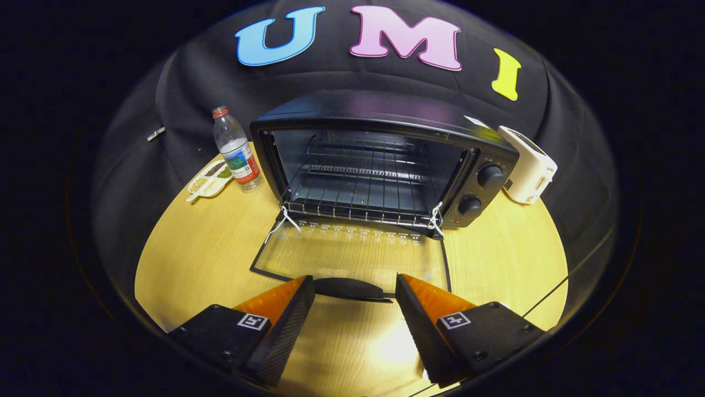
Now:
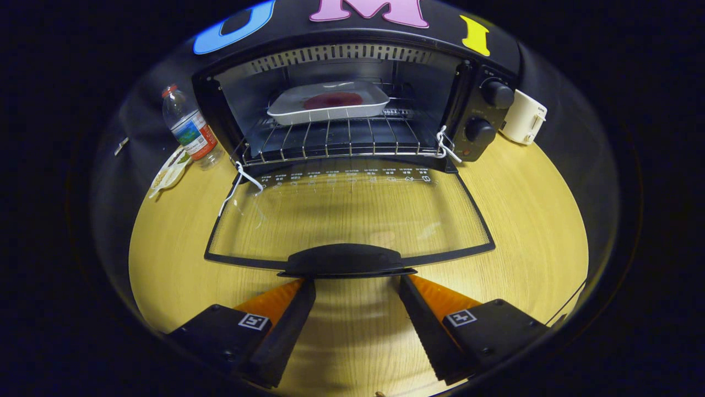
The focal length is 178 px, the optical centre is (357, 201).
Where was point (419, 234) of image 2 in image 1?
hidden
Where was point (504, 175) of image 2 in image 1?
[492, 237]
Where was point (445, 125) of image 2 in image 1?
[441, 202]
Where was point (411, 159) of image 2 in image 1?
[409, 227]
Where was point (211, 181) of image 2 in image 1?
[251, 204]
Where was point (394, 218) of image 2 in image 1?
[388, 265]
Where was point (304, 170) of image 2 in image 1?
[331, 218]
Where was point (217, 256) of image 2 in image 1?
[252, 268]
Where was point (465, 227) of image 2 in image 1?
[439, 279]
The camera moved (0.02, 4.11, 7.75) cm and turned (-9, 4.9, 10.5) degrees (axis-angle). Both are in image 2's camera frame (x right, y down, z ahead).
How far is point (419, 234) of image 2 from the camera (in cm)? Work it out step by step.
Same point in image 1: hidden, so can't triangulate
Depth by eye ≈ 16.9 cm
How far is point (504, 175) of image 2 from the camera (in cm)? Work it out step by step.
Same point in image 1: (492, 237)
Lens distortion: too large to triangulate
Depth by eye ≈ 22.4 cm
